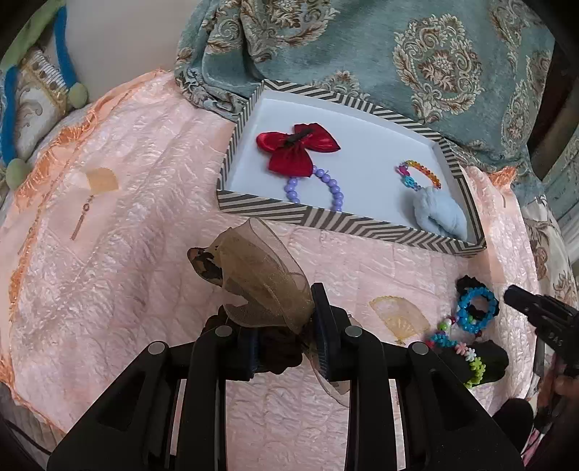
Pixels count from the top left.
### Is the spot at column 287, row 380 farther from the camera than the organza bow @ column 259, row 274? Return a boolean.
true

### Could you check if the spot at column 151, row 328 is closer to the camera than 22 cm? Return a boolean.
true

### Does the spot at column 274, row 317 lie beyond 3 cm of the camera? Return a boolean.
true

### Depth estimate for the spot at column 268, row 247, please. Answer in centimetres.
That's 9.0 cm.

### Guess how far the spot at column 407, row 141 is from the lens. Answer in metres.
About 0.316 m from the camera.

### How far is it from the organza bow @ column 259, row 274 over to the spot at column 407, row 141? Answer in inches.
About 14.3 in, straight-line.

